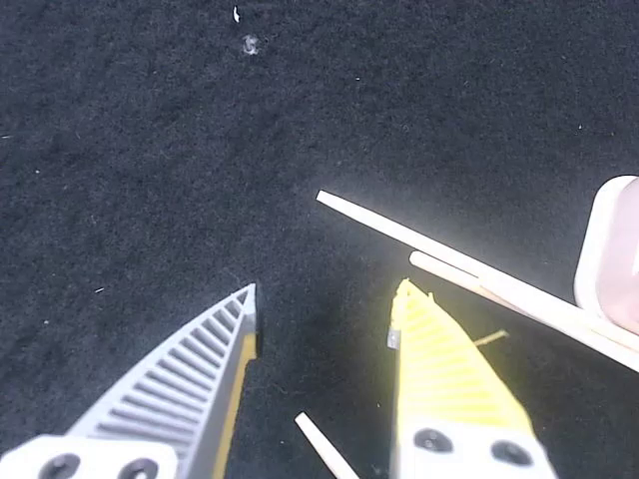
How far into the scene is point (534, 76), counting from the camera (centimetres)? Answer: 21.1cm
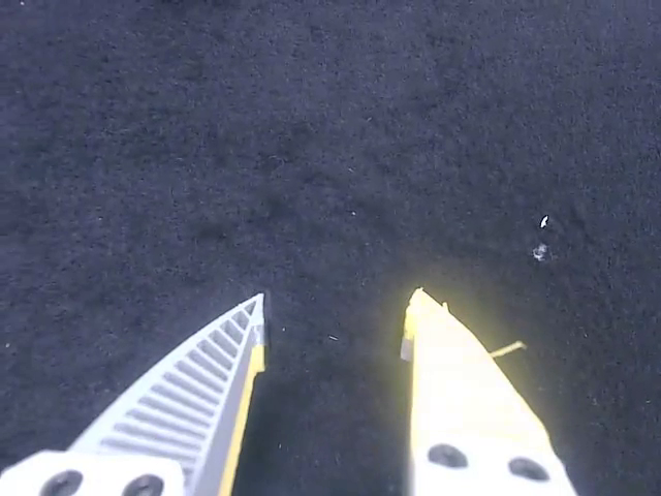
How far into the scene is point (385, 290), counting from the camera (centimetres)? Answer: 18.9cm
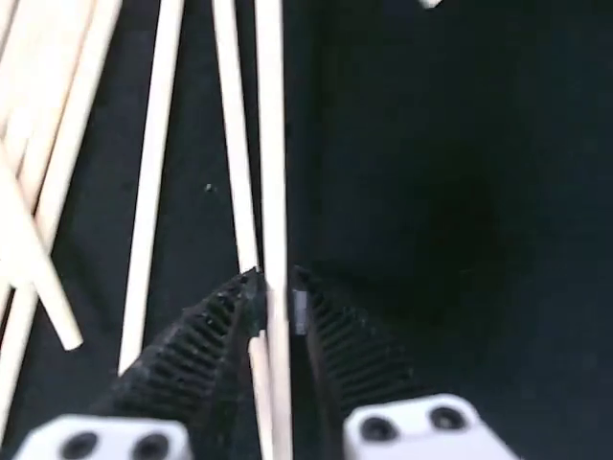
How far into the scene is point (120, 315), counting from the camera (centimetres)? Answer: 13.8cm
